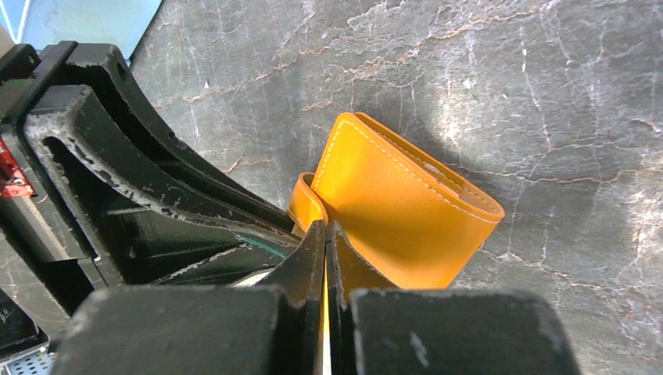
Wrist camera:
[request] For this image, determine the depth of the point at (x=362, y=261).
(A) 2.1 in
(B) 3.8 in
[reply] B
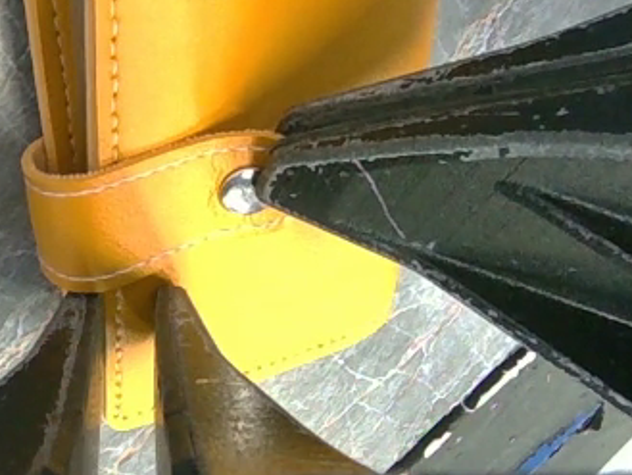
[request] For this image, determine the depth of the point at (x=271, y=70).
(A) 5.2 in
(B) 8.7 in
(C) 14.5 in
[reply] A
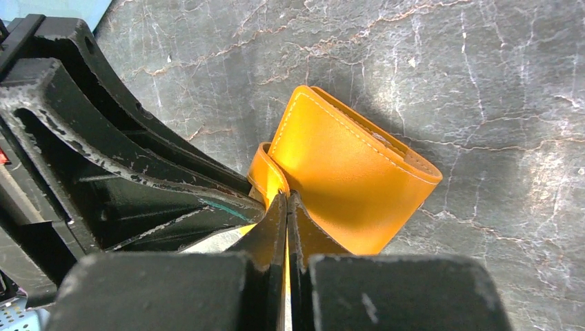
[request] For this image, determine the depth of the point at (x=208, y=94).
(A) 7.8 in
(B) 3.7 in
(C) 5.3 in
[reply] A
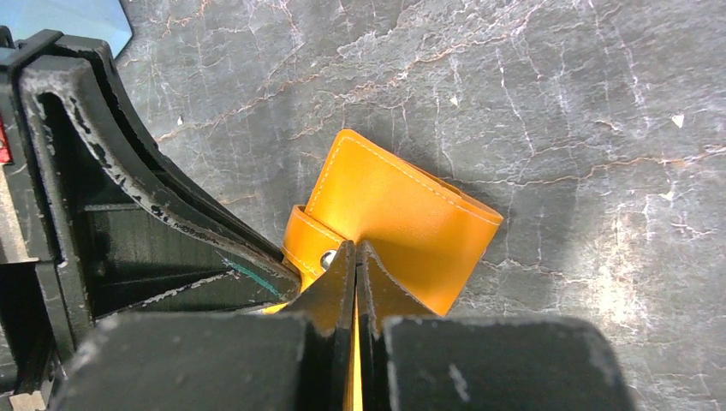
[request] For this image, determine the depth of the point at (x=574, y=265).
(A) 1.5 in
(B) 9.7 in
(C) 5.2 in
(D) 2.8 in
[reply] C
